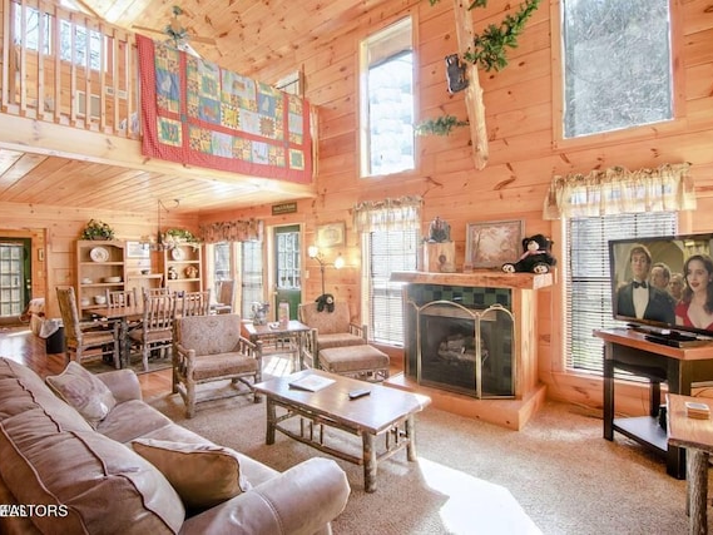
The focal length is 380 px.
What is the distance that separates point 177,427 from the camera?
2099mm

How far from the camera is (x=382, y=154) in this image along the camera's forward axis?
491 cm

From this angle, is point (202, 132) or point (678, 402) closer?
point (678, 402)

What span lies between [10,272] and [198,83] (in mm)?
8379

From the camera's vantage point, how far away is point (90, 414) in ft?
6.73

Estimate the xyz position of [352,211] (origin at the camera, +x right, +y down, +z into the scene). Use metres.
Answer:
(-0.05, -0.76, 5.03)

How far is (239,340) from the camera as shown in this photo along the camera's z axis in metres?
3.85

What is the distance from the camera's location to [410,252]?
4662 mm

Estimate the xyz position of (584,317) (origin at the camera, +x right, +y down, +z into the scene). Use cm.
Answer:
(209, 46, 350)

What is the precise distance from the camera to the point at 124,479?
957mm

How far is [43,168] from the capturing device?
3.70 metres

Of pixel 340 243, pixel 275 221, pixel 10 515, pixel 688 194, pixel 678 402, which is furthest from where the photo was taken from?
pixel 275 221

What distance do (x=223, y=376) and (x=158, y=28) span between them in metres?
6.31

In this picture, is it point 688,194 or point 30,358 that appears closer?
point 688,194

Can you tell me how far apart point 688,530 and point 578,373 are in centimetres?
168

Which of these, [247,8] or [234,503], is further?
[247,8]

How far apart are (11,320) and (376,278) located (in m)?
8.90

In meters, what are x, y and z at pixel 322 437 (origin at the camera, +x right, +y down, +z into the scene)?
(-0.24, 1.18, 2.60)

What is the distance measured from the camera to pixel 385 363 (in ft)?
12.1

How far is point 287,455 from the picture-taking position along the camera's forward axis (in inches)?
102

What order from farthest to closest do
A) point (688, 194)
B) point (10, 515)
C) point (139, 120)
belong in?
point (139, 120) > point (688, 194) > point (10, 515)

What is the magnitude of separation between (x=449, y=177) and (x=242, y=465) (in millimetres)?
3496

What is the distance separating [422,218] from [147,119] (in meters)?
2.99
